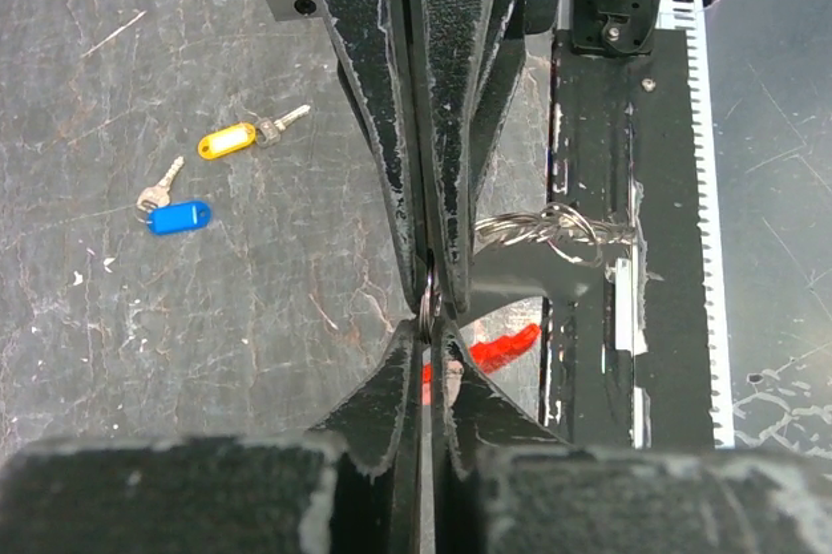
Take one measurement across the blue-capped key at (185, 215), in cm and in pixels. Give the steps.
Actual span ≈ 4.8 cm
Edge pixels: (147, 222), (210, 212)
Span in the image = √((210 - 147)² + (222 - 212)²) = 64 px
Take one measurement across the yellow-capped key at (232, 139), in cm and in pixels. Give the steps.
Actual span ≈ 5.1 cm
Edge pixels: (198, 151), (256, 131)
Span in the image = √((256 - 198)² + (151 - 131)²) = 61 px
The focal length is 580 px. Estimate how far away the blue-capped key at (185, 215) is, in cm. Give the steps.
Distance from the camera = focal length · actual span / span in the image = 580 · 4.8 / 64 = 43.5 cm
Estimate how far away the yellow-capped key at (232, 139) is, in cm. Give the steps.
Distance from the camera = focal length · actual span / span in the image = 580 · 5.1 / 61 = 48.5 cm
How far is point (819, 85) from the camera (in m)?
0.478
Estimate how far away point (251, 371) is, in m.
0.406
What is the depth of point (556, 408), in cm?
39.4
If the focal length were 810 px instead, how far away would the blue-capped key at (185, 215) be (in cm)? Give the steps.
Distance from the camera = focal length · actual span / span in the image = 810 · 4.8 / 64 = 60.8 cm
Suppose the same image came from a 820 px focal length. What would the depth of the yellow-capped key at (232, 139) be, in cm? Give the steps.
Distance from the camera = focal length · actual span / span in the image = 820 · 5.1 / 61 = 68.6 cm
